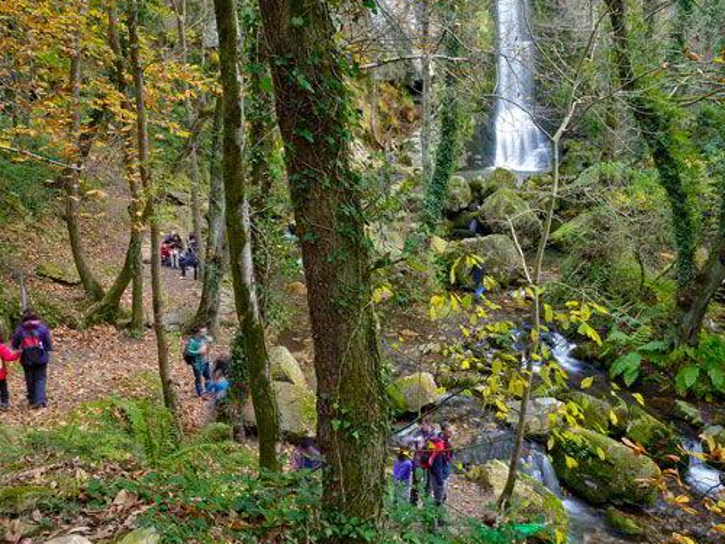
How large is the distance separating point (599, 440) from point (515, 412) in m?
2.37

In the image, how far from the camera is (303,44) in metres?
3.52

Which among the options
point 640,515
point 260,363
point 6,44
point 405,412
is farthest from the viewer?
point 405,412

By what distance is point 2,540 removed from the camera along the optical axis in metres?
3.84

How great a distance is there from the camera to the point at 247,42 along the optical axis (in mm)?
6156

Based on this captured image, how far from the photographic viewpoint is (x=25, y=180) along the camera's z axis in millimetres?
15522

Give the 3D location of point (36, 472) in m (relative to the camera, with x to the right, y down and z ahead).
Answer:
(-2.63, 1.62, 4.55)

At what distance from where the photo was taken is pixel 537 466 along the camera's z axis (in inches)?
409

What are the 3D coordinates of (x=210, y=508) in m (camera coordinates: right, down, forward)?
(-1.13, 1.75, 4.19)

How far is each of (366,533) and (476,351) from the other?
10.8 metres

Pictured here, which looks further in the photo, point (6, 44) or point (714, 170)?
point (714, 170)

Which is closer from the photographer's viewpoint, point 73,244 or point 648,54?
point 648,54

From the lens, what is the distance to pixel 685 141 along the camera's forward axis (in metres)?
12.9

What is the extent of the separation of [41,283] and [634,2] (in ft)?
45.9

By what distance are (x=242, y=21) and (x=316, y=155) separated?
1886 mm

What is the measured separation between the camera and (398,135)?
85.6 ft

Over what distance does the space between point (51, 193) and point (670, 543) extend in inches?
698

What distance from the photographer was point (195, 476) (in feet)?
15.5

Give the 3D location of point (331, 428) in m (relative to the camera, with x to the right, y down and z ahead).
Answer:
(-0.22, 1.10, 3.97)

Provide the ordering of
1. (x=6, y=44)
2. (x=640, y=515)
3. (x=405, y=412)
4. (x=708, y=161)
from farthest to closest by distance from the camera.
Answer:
(x=708, y=161) > (x=405, y=412) > (x=640, y=515) > (x=6, y=44)

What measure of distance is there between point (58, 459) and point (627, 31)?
36.3 feet

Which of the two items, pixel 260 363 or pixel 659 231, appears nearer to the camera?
pixel 260 363

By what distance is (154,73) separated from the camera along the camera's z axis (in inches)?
378
